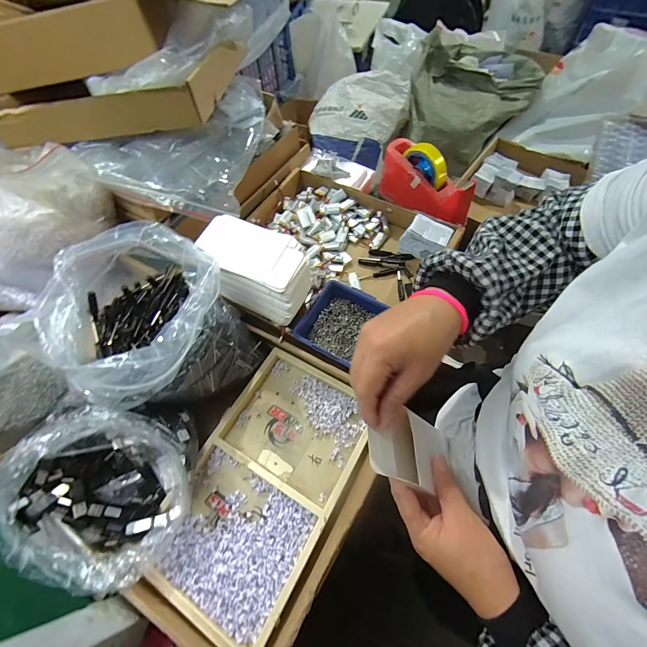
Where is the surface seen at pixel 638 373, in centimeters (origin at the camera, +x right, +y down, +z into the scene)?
(16.3, 2.6, 16.5)

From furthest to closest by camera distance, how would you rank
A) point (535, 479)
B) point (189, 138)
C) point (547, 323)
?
point (189, 138) → point (547, 323) → point (535, 479)

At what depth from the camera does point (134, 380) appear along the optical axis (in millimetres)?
335

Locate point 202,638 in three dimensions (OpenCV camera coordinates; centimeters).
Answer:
(-13.0, 33.8, 34.0)

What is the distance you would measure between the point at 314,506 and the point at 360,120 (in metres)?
1.316

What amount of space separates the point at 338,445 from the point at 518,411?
0.273 m

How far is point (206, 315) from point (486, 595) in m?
0.376

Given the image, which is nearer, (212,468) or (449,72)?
(212,468)

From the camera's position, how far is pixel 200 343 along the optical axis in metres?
0.387

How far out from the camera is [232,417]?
1.543 feet

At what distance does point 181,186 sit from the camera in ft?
1.680

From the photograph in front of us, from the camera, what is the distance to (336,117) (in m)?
1.250

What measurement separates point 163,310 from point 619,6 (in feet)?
8.389

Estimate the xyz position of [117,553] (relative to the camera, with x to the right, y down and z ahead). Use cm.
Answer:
(-23.2, 26.0, 35.8)

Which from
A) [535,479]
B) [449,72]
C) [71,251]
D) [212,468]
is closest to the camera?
[535,479]

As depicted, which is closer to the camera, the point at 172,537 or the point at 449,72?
the point at 172,537

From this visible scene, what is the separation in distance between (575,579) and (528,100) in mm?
1529

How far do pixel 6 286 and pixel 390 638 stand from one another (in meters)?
1.201

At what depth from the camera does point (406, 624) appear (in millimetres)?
873

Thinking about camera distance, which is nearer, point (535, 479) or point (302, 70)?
point (535, 479)

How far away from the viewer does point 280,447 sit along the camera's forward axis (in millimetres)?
459

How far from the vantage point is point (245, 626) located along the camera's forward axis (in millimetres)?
356

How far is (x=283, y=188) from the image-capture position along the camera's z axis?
25.85 inches
